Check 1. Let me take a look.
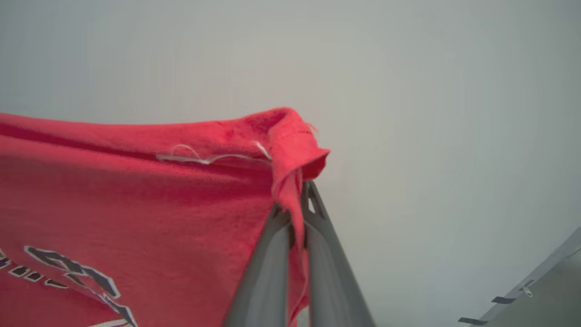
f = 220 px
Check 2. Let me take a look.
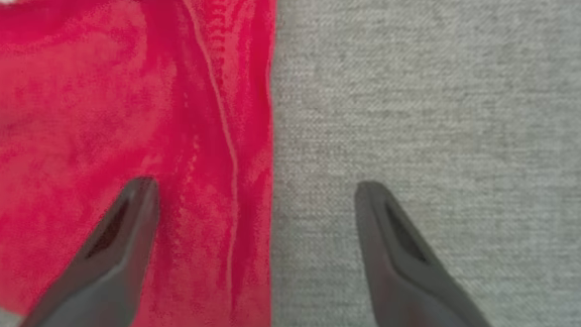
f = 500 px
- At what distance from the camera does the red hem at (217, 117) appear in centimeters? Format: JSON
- {"answer_cm": 11.2}
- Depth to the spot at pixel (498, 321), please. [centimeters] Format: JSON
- {"answer_cm": 11.7}
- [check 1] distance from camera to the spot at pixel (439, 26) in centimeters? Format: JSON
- {"answer_cm": 30.3}
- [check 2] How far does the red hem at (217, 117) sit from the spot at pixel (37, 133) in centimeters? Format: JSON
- {"answer_cm": 4.7}
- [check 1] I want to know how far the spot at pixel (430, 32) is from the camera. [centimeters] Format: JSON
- {"answer_cm": 30.6}
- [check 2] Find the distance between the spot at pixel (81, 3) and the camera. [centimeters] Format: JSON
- {"answer_cm": 11.5}
